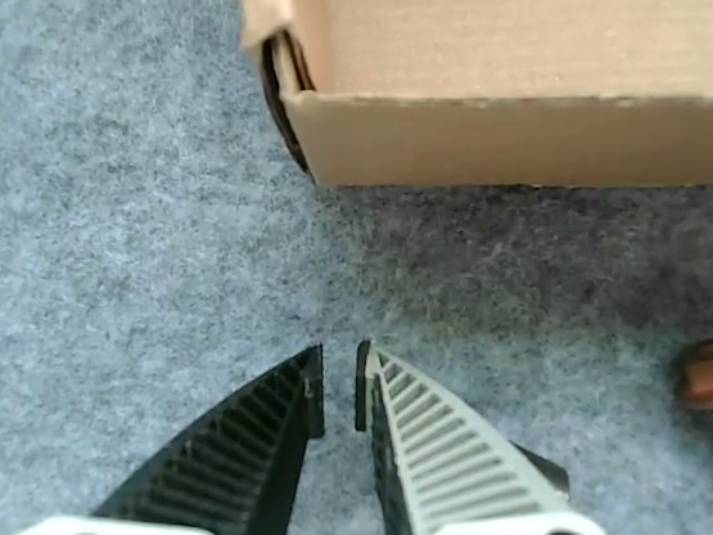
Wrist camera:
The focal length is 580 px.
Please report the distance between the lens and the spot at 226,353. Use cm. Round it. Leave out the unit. 12
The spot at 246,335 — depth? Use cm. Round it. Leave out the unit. 12
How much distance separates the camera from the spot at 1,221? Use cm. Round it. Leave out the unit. 12
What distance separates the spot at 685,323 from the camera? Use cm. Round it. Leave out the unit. 13
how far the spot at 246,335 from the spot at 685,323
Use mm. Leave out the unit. 94
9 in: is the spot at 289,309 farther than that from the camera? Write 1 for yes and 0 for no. 0
